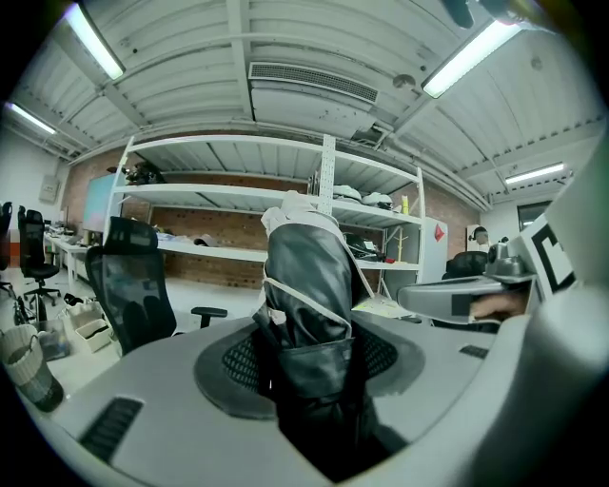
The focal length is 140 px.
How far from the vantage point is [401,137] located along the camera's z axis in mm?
1622

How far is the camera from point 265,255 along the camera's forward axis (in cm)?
87.8

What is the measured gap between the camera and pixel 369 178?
1309 mm

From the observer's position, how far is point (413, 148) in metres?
1.444

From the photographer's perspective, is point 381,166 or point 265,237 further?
point 265,237

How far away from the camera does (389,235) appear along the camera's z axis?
1.640 meters

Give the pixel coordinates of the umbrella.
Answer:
[307, 285]

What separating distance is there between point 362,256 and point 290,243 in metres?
1.065

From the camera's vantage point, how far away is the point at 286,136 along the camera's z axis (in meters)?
1.588

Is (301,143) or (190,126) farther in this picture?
(190,126)

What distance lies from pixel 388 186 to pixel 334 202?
0.893m

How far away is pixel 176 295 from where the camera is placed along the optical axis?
0.899m

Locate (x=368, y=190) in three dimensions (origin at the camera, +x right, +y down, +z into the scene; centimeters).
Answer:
(75.4, -61.4, 160.0)

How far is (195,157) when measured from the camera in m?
1.053

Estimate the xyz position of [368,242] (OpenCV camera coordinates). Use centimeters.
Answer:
(50.8, 0.4, 111.2)

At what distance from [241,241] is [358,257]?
1173mm

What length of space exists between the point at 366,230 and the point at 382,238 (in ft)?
0.802

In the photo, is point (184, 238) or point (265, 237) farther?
point (265, 237)
